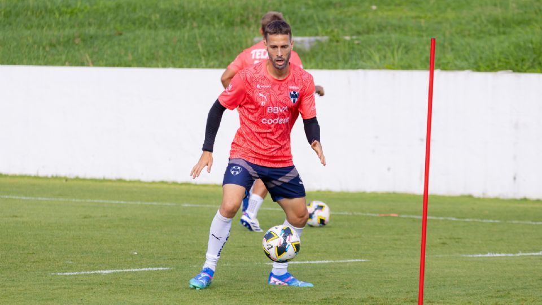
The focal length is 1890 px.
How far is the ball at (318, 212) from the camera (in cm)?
2301.6
